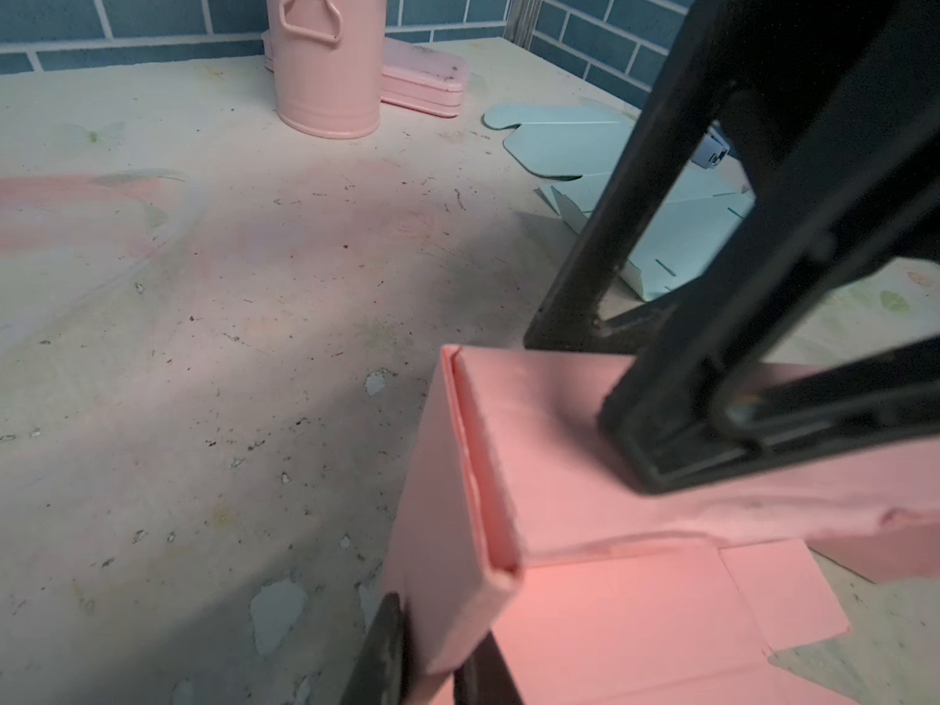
Query: How deep is the pink case at x=423, y=74 relative to the fingertips, in the gripper's pointing direction (metres)?
Result: About 0.418 m.
Query: For the hand to aim right at the pink case at x=423, y=74, up or down according to its camera?
Result: Up.
Query: Looking at the image, how far left or right of the fingertips is the pink case at x=423, y=74 (metres)?
Result: Right 0.003 m.
